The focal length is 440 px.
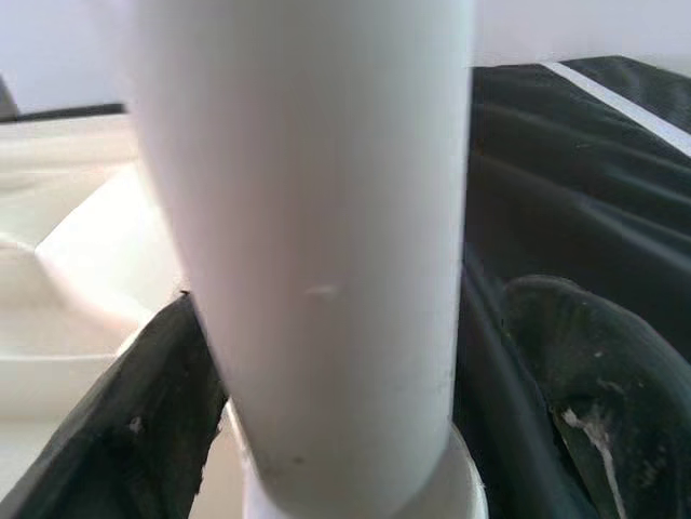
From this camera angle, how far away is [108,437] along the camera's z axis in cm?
5.6

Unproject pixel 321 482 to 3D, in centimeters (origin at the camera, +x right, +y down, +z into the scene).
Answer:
(-0.4, 3.3, 6.2)

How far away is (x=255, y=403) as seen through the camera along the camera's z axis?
0.063 metres

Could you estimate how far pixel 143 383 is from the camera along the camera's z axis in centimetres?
6.1

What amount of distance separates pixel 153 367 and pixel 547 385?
0.066 m

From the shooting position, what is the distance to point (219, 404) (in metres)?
0.081

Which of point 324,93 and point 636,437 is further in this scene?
point 636,437

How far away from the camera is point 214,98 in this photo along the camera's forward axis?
0.039 metres

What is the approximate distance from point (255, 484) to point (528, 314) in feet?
0.190

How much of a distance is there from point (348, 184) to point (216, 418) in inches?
2.27

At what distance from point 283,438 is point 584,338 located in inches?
1.94

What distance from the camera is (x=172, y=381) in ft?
0.212

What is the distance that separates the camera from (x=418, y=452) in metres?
0.062

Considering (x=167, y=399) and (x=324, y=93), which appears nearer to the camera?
(x=324, y=93)

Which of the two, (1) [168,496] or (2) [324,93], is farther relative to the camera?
(1) [168,496]

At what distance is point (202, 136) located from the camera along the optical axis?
0.041 m

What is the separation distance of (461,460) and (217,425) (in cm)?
4.6

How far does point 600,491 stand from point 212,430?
0.065m

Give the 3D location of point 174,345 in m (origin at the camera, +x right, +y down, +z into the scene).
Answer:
(-0.026, 0.014, 0.067)

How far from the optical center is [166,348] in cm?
6.6

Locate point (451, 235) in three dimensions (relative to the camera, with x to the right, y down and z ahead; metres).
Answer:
(0.015, -0.003, 0.064)
